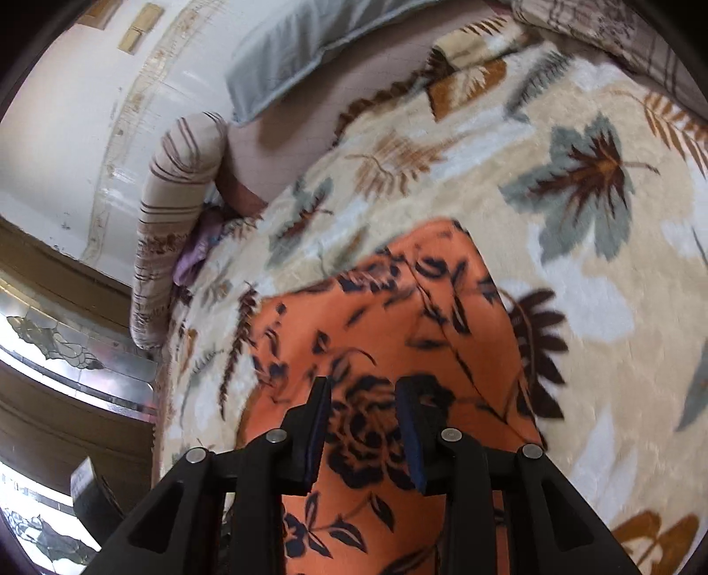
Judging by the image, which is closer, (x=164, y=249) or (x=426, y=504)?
(x=426, y=504)

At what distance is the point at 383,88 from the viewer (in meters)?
0.324

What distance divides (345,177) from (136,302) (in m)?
0.638

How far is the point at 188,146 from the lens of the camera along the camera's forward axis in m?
0.349

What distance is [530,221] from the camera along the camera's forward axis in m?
0.167

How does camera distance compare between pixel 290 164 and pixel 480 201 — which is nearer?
pixel 480 201

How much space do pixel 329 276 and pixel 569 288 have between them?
0.233 m

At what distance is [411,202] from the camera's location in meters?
0.252

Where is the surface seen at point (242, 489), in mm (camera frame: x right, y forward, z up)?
(-30, 54, -46)

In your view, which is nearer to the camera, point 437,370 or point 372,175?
point 437,370

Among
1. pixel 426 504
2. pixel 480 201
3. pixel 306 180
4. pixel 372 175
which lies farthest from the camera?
pixel 306 180

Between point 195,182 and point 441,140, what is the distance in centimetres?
42.8

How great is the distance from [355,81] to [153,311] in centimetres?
75.5

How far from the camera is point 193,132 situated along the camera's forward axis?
36.7 centimetres

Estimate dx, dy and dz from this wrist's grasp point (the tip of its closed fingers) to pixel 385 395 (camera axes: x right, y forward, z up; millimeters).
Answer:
(14, 13, -9)

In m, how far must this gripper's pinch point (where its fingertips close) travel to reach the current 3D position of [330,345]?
0.062

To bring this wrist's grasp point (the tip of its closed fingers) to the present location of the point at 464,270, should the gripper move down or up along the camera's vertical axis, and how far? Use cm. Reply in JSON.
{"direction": "up", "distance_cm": 6.0}

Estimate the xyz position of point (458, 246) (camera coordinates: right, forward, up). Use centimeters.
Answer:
(6.1, 15.3, 3.9)

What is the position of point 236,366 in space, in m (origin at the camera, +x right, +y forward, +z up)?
(-0.183, 0.371, -0.083)

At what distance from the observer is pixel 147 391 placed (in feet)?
2.900

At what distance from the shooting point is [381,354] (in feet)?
0.506

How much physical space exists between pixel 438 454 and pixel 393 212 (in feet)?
0.793

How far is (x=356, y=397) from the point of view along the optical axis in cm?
14.9

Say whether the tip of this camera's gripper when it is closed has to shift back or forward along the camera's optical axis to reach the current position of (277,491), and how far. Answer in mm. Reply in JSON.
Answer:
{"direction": "back", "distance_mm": 70}

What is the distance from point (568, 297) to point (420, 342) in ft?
0.337

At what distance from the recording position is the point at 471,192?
21.0cm

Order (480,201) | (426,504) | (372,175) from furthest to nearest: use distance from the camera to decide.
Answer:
(372,175), (480,201), (426,504)
